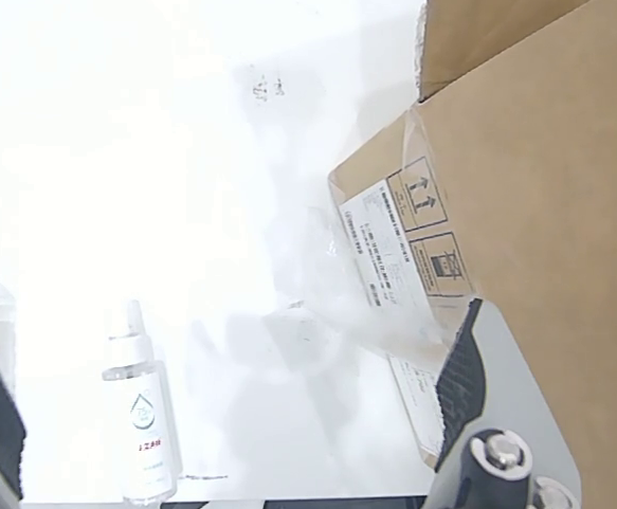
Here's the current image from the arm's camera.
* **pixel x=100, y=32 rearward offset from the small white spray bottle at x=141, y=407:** 50 mm.
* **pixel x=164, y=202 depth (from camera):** 372 mm.
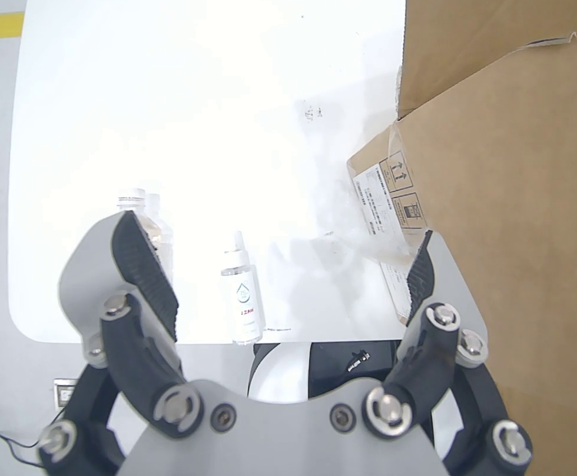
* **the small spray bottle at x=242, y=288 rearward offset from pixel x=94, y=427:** 272 mm.
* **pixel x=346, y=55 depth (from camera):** 378 mm.
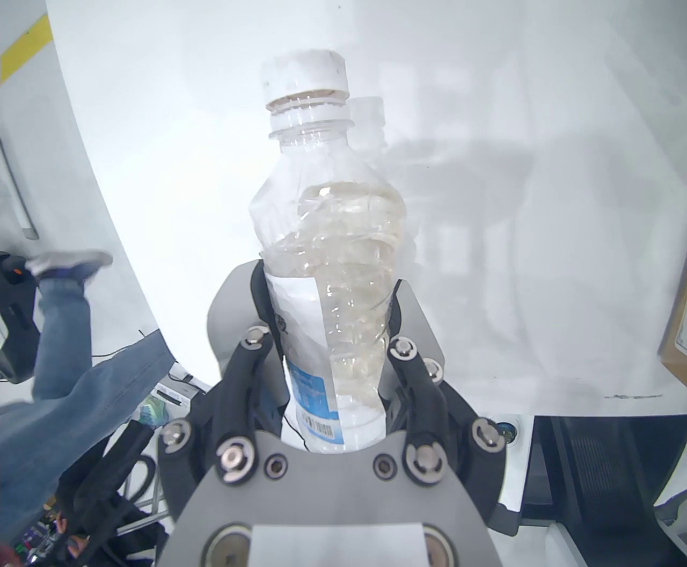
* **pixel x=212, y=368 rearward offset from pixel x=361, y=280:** 123 mm.
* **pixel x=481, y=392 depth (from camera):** 173 mm.
